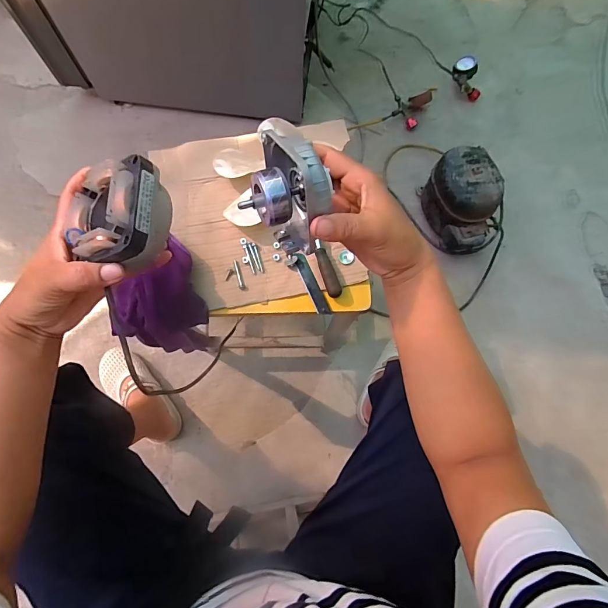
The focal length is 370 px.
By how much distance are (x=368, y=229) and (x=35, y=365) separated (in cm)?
30.6

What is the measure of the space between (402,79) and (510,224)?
1.762 feet

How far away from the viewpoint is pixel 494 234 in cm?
91.6

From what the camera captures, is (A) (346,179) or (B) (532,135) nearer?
(A) (346,179)

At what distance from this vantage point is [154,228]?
28.9 centimetres

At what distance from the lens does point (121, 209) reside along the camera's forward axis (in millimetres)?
273

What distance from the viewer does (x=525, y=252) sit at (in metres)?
1.00

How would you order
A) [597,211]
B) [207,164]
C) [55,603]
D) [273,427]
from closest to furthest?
1. [55,603]
2. [207,164]
3. [273,427]
4. [597,211]

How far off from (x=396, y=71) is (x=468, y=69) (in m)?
0.20

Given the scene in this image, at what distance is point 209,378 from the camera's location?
88.1 centimetres

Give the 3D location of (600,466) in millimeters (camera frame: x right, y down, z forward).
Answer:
(693, 380, 891)

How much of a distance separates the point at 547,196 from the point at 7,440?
123.3 cm

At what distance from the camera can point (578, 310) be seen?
900 millimetres

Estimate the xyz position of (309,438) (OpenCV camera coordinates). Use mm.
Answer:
(12, 313, 869)

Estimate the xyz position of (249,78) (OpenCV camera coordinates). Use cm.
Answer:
(-14.8, -60.8, 100.5)

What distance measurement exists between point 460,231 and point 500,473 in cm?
70.3

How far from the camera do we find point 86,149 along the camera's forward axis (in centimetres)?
105.4

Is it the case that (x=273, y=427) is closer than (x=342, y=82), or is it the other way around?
(x=273, y=427)

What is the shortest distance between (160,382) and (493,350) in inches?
32.34

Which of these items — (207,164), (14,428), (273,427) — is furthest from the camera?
(273,427)

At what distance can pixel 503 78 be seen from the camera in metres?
1.14

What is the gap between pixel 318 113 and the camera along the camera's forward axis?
3.643 feet

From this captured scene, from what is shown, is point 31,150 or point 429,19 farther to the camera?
point 429,19
